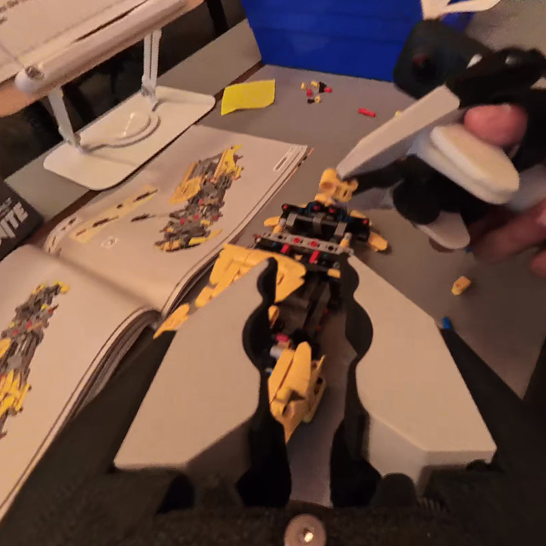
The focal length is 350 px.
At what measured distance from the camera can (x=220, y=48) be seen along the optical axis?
68.2cm

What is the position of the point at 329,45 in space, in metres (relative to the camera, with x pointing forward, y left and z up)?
(0.498, -0.084, 0.312)

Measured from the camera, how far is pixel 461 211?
0.603 feet

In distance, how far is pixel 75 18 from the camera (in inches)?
15.43

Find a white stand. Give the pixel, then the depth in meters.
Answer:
(107,16), 0.406 meters

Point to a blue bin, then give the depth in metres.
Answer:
(348, 8), 0.441 metres

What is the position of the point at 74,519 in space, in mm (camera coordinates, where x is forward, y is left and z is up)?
(57, 30, -39)

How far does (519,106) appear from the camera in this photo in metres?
0.145

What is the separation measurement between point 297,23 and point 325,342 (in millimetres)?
460

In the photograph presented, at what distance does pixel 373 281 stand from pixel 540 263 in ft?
0.415

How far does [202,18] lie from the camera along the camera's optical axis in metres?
2.980

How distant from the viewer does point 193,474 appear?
6.3 centimetres

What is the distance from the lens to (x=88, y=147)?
54.3 cm

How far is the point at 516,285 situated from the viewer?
254 millimetres

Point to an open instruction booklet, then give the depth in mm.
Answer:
(30, 349), 322 mm
